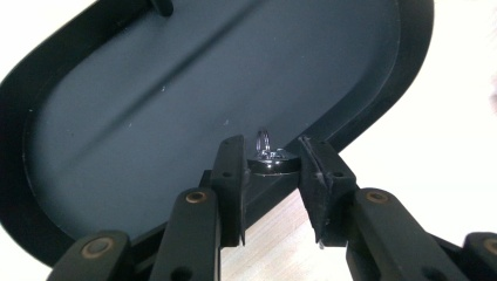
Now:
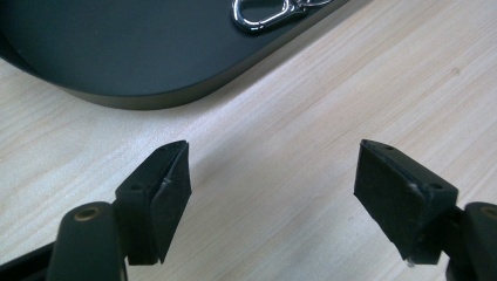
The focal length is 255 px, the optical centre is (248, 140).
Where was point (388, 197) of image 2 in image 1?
on the gripper
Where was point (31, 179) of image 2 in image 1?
out of view
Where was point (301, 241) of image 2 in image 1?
out of view
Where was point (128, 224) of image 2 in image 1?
on the gripper
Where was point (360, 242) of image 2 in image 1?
out of view
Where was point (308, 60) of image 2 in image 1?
[281, 205]
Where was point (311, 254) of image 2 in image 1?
out of view
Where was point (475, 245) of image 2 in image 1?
on the gripper
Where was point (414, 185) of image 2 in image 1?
on the gripper
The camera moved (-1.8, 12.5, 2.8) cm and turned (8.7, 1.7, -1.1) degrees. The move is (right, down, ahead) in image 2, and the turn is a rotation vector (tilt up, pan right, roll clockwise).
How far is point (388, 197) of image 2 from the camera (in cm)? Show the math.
Same point in image 1: it moves with the camera, so can't triangulate
Estimated depth ≈ 8.1 cm
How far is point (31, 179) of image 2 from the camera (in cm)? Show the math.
Same point in image 1: out of view, so can't triangulate
Estimated depth ≈ 12.3 cm
